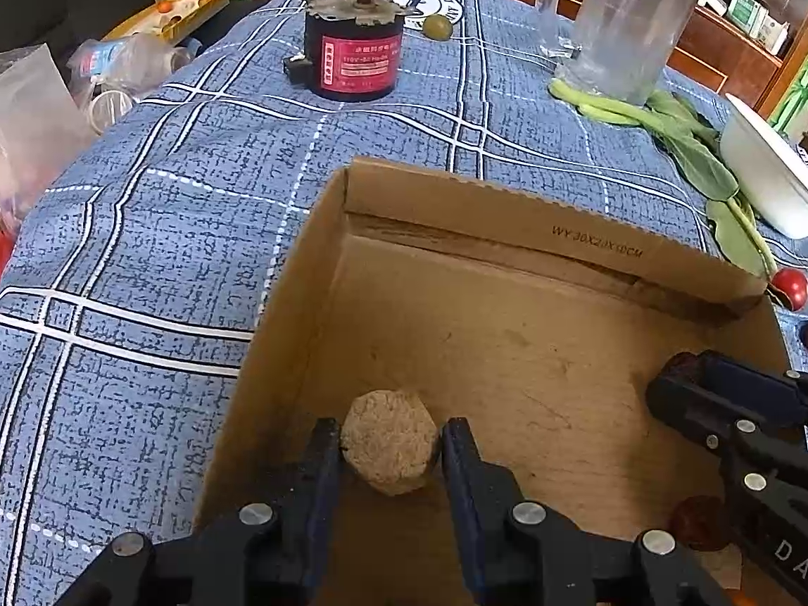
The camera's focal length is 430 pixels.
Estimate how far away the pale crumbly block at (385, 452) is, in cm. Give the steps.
Actual size: about 2.9 cm
Edge pixels: (378, 492), (397, 390)
Apparent size = sqrt((397 - 378)^2 + (492 - 390)^2) = 104 px
Depth = focal length * actual size / apparent size = 430 * 2.9 / 104 = 12.0 cm
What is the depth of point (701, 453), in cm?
14.1
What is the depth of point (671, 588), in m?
0.050
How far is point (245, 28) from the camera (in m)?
0.262
